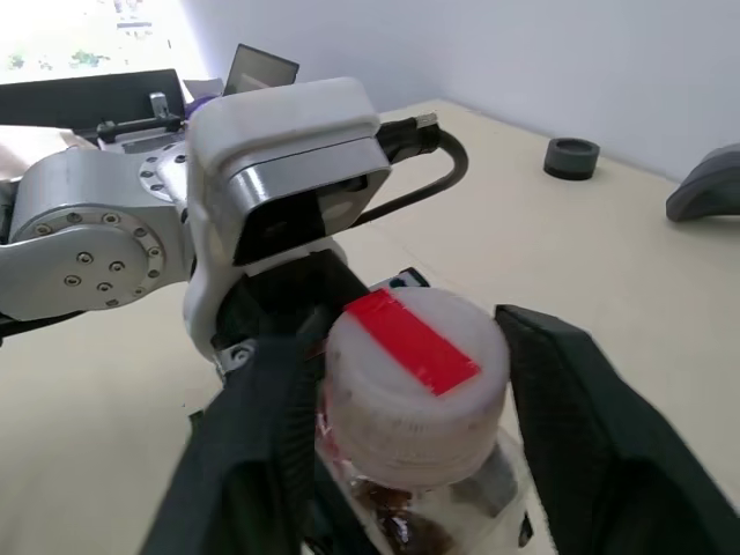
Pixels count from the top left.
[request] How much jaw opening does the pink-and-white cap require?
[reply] 3.6 centimetres
